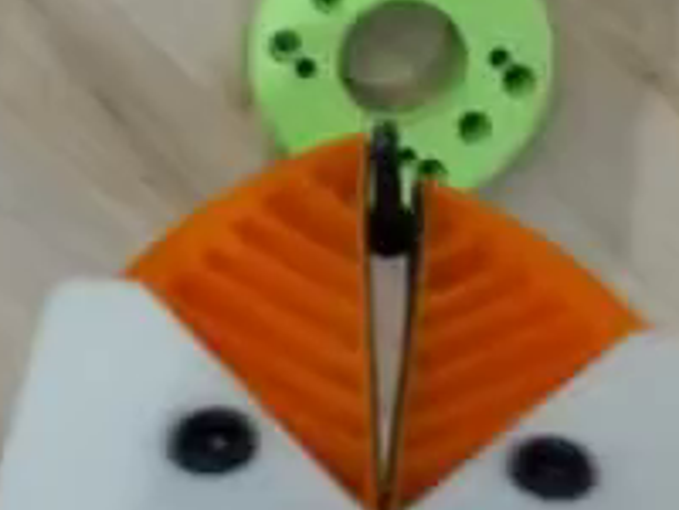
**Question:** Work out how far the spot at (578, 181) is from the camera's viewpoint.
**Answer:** 15.5 inches

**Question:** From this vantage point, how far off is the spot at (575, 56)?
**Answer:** 14.9 inches

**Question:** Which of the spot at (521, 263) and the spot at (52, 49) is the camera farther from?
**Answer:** the spot at (52, 49)

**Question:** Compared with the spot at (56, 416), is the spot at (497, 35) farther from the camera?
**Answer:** yep

